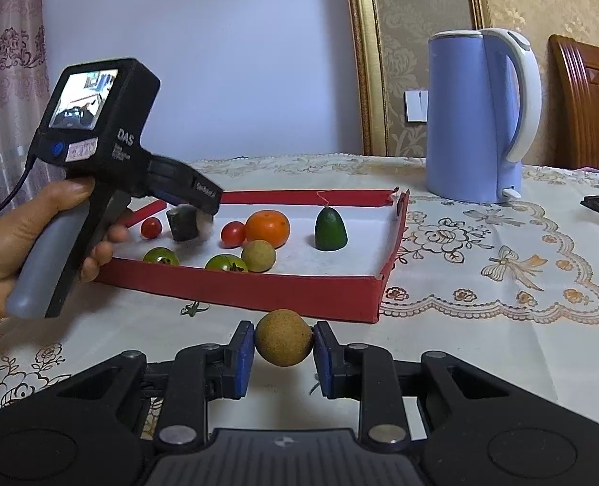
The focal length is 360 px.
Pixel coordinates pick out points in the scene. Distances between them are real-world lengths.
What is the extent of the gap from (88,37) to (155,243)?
1.204m

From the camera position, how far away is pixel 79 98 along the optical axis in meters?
0.180

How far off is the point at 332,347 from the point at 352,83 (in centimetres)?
105.2

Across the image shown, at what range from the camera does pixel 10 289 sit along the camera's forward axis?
0.168m

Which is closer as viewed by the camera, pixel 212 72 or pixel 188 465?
pixel 188 465

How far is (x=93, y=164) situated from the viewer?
0.179 meters

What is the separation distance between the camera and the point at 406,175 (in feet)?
1.910

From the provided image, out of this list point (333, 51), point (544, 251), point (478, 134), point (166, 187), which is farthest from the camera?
point (333, 51)

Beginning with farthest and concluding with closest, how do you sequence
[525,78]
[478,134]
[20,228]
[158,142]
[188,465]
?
1. [158,142]
2. [478,134]
3. [525,78]
4. [20,228]
5. [188,465]

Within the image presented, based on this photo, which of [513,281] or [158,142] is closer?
[513,281]

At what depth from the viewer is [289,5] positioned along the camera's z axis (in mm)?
932

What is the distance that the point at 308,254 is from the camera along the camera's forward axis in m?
0.337

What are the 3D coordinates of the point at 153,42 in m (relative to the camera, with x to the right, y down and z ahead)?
(-0.500, -0.705, 1.027)

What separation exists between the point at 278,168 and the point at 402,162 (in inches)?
9.69

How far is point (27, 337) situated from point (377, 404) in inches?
12.10

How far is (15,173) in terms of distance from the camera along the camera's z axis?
1.061 metres

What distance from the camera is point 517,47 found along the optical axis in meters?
0.308

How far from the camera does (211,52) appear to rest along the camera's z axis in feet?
3.367

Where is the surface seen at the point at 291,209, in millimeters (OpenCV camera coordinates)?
(-9, -39, 420)

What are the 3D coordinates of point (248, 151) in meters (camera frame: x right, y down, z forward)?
(-0.166, -0.303, 1.142)

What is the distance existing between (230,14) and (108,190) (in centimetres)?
103.4

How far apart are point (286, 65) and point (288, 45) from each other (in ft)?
0.223

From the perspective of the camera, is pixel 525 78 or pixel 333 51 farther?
pixel 333 51
